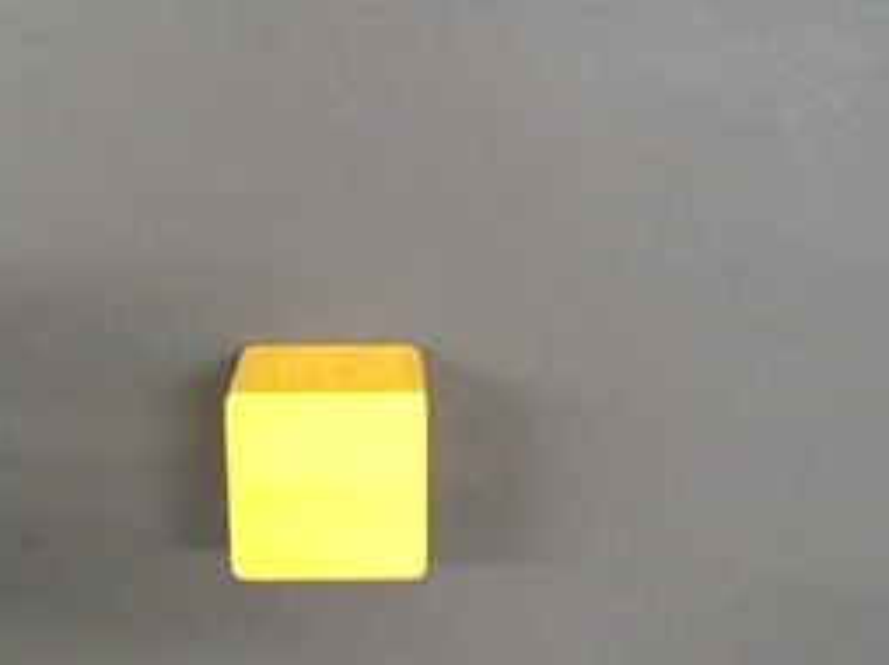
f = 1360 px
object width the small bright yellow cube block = 4.9 centimeters.
